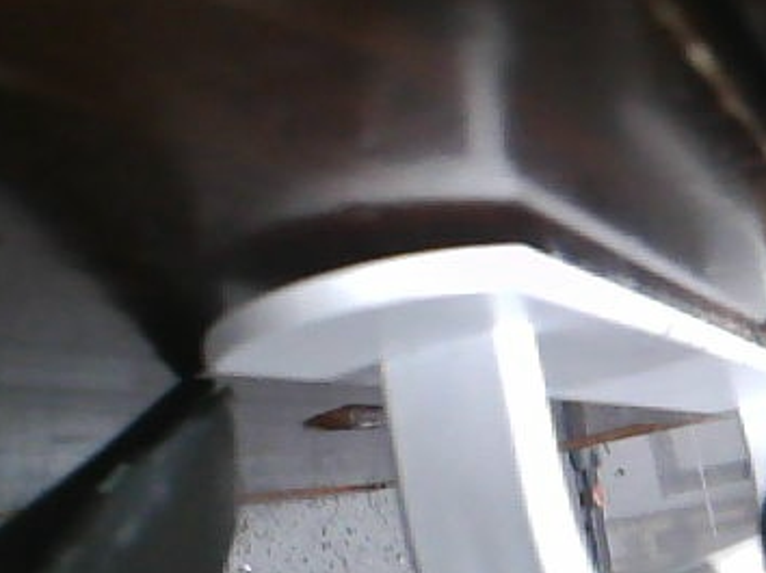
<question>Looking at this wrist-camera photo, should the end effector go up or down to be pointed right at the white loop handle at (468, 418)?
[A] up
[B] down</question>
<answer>A</answer>
